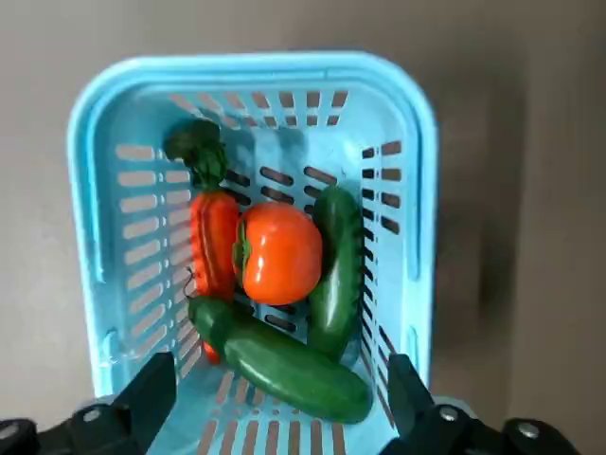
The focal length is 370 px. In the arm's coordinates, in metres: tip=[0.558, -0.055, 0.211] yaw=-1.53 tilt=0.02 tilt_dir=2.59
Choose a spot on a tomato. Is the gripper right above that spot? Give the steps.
Tomato: pixel (278, 254)
Going straight down, the gripper lands at: (295, 279)
Error right in the picture ≈ -0.012 m
Error up in the picture ≈ 0.021 m
Picture right, in the arm's axes = (cos(yaw), sin(yaw)) = (cos(-1.53), sin(-1.53)) = (0.041, -0.999)
Picture up, in the arm's axes = (-sin(yaw), cos(yaw)) = (0.999, 0.041)
Move = error right · picture right + error up · picture up = -0.012 · (0.041, -0.999) + 0.021 · (0.999, 0.041) = (0.020, 0.013) m
Goal = tip + move = (0.558, -0.055) + (0.020, 0.013) = (0.578, -0.042) m
Distance to move = √(0.020² + 0.013²) = 0.024 m
Lined up (within 0.02 m)? 0.024 ≥ 0.02, so no
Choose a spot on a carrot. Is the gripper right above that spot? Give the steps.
Carrot: pixel (213, 246)
Going straight down, the gripper lands at: (295, 279)
Error right in the picture ≈ -0.072 m
Error up in the picture ≈ 0.019 m
Picture right, in the arm's axes = (cos(yaw), sin(yaw)) = (cos(-1.53), sin(-1.53)) = (0.041, -0.999)
Picture up, in the arm's axes = (-sin(yaw), cos(yaw)) = (0.999, 0.041)
Move = error right · picture right + error up · picture up = -0.072 · (0.041, -0.999) + 0.019 · (0.999, 0.041) = (0.016, 0.073) m
Goal = tip + move = (0.558, -0.055) + (0.016, 0.073) = (0.574, 0.018) m
Distance to move = √(0.016² + 0.073²) = 0.075 m
Lined up (within 0.02 m)? 0.075 ≥ 0.02, so no
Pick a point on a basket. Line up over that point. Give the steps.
Basket: pixel (417, 191)
Going straight down, the gripper lands at: (295, 279)
Error right in the picture ≈ 0.069 m
Error up in the picture ≈ 0.068 m
Picture right, in the arm's axes = (cos(yaw), sin(yaw)) = (cos(-1.53), sin(-1.53)) = (0.041, -0.999)
Picture up, in the arm's axes = (-sin(yaw), cos(yaw)) = (0.999, 0.041)
Move = error right · picture right + error up · picture up = 0.069 · (0.041, -0.999) + 0.068 · (0.999, 0.041) = (0.071, -0.066) m
Goal = tip + move = (0.558, -0.055) + (0.071, -0.066) = (0.629, -0.121) m
Distance to move = √(0.071² + (-0.066)²) = 0.097 m
Lined up before the move (within 0.02 m)? 0.097 ≥ 0.02, so no
